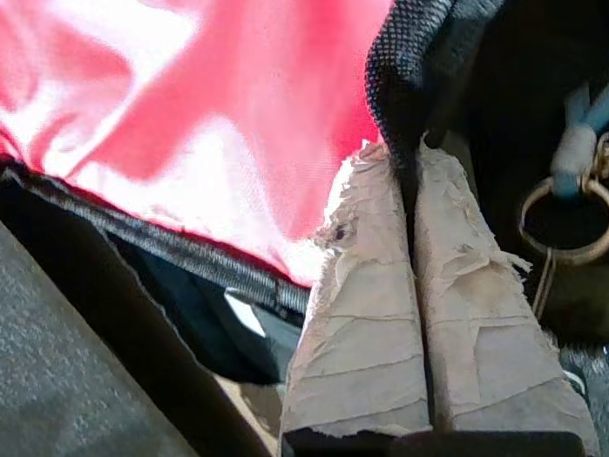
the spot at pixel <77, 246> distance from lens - 80 centimetres.
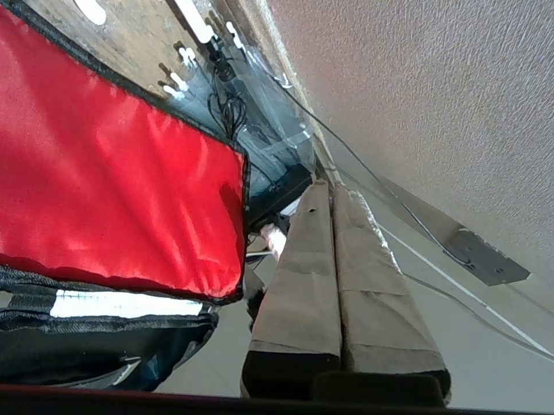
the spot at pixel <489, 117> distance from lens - 24 centimetres.
